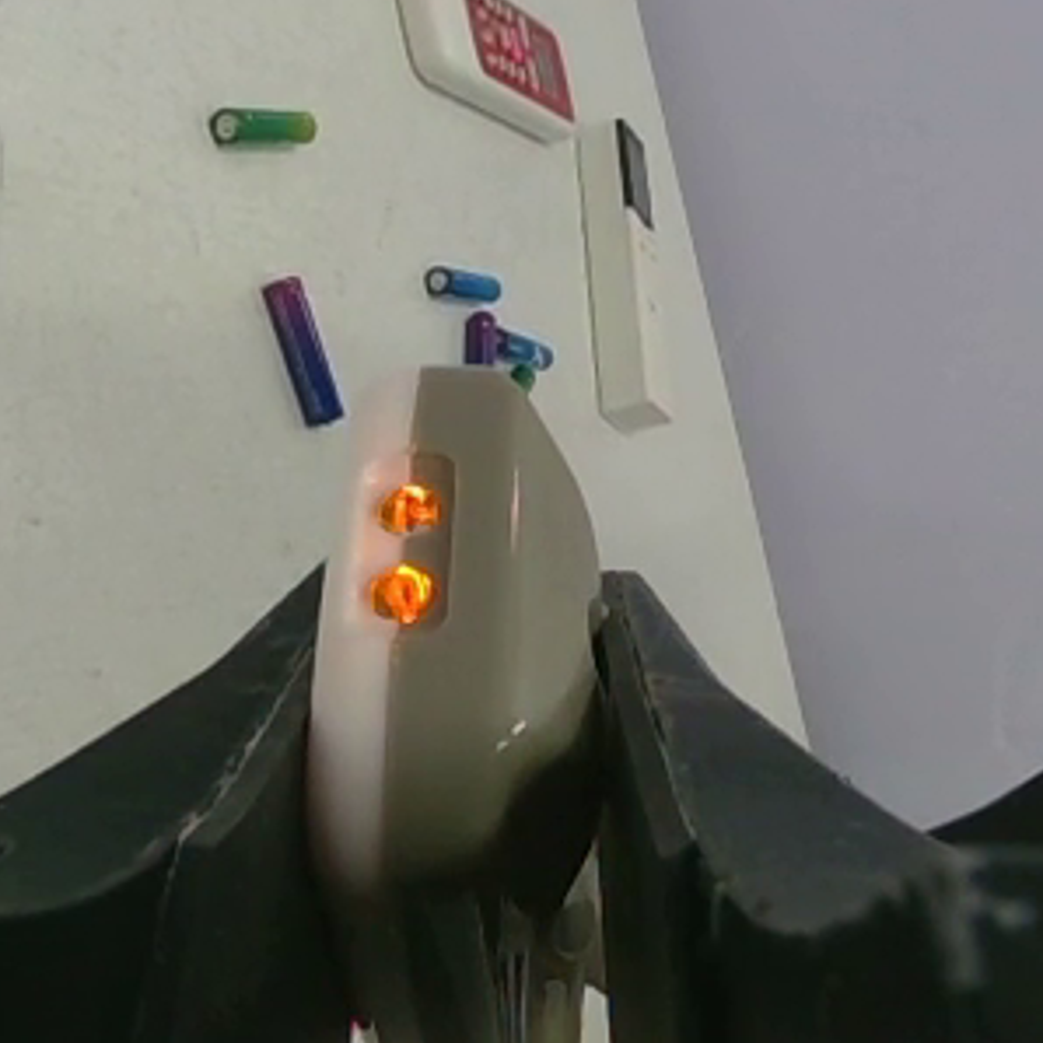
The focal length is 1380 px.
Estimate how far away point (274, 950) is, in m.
0.089
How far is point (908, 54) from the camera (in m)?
0.795
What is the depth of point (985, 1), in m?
0.777
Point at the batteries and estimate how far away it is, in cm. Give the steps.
Position in the image: (302, 348)
Opposite edges: (279, 282), (327, 425)
Span in the image = sqrt((327 - 279)^2 + (425 - 282)^2) = 151 px
True span: about 4.2 cm
Depth = focal length * true span / span in the image = 1380 * 4.2 / 151 = 38.4 cm
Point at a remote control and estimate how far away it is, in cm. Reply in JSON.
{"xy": [460, 754], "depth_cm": 9.6}
